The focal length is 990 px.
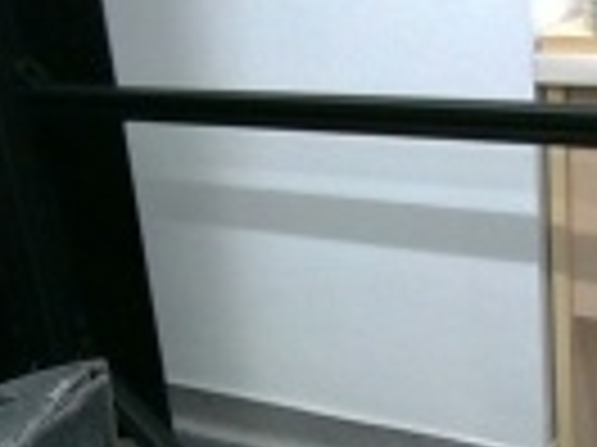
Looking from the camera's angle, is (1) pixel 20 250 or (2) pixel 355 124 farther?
(1) pixel 20 250

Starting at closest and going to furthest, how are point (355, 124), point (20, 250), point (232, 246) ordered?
1. point (355, 124)
2. point (20, 250)
3. point (232, 246)

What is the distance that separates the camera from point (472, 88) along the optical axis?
53.93 inches

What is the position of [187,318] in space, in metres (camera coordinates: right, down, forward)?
(-0.194, 0.178, 1.850)

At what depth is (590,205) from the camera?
1.38 metres

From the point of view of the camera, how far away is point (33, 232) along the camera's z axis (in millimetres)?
1531

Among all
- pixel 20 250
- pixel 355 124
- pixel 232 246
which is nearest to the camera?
pixel 355 124

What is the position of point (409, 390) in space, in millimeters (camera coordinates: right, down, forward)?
(188, 281, 1625)

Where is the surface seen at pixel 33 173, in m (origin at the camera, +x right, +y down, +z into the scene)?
(-0.370, -0.065, 1.518)

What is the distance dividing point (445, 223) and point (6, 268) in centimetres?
65.9

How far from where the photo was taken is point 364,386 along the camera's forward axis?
1673 mm

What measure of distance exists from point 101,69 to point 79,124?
3.19 inches

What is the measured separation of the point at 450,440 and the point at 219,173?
1.934 ft

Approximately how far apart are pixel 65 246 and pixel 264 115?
48.9cm

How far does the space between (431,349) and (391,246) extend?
18.2 cm

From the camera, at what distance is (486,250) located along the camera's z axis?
57.46 inches

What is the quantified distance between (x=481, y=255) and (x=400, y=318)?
196 millimetres

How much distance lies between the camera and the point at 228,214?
1720mm

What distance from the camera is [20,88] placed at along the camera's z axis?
148.9 centimetres

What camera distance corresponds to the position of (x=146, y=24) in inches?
65.71

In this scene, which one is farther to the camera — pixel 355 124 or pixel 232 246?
pixel 232 246

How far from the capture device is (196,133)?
5.610 ft
